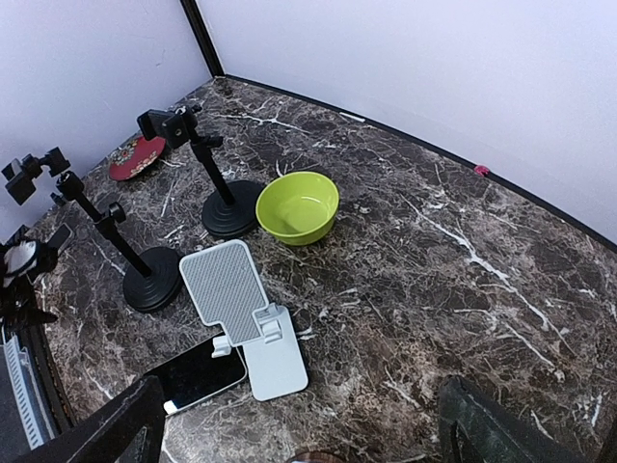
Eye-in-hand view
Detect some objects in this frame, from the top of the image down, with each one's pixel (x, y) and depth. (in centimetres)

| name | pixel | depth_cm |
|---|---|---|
| red plate | [129, 160] | 69.6 |
| green bowl | [297, 208] | 48.5 |
| black camera stand | [228, 212] | 50.1 |
| black camera stand | [152, 279] | 45.5 |
| white phone stand | [225, 286] | 28.4 |
| black smartphone | [192, 377] | 36.7 |

